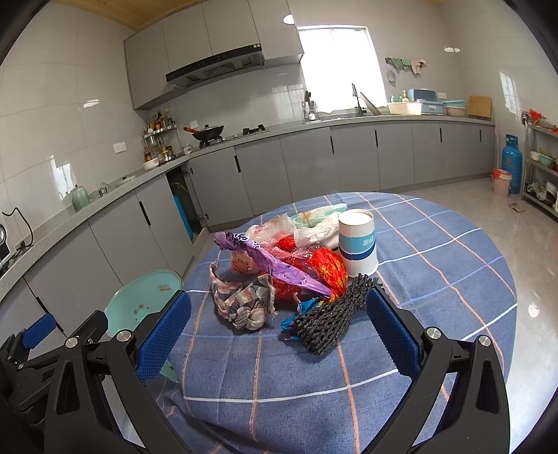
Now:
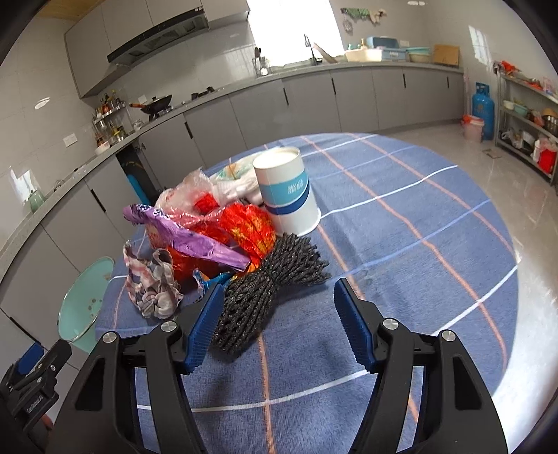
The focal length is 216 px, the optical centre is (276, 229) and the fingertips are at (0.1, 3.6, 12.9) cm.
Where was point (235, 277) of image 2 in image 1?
[322, 302]
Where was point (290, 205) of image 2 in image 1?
[362, 253]
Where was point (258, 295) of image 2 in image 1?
[345, 314]
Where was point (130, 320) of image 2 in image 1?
[215, 328]
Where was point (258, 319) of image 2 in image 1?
[342, 331]
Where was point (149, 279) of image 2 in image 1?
[248, 297]
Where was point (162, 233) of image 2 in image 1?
[260, 262]
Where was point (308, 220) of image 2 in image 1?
[371, 266]
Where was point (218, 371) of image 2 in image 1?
[307, 369]
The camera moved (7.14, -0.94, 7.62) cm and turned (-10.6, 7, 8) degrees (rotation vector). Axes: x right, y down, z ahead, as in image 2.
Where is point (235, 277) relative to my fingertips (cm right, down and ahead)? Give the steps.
Same point in image 1: (322, 302)
Lens distortion: too large to triangulate
Depth ≈ 19.5 cm
Right of the camera = (x - centre x) * depth / focal length = (235 - 276) * 19.5 / 216 = -3.7 cm
Down from the camera = (y - centre y) * depth / focal length = (277 - 229) * 19.5 / 216 = 4.3 cm
Offset = (right, down, depth) - fingertips = (-3.7, 4.3, 19.5) - (0.1, 3.6, 12.9) = (-3.8, 0.7, 6.6) cm
If I closed now, would that point be between the fingertips? no
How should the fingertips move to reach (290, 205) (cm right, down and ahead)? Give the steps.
Same point in image 1: (362, 253)
Lens distortion: too large to triangulate
Depth ≈ 22.5 cm
Right of the camera = (x - centre x) * depth / focal length = (290 - 276) * 22.5 / 216 = 1.5 cm
Down from the camera = (y - centre y) * depth / focal length = (205 - 229) * 22.5 / 216 = -2.5 cm
Offset = (right, down, depth) - fingertips = (1.5, -2.5, 22.5) - (0.1, 3.6, 12.9) = (1.4, -6.1, 9.6) cm
If I closed now, would that point be between the fingertips? no
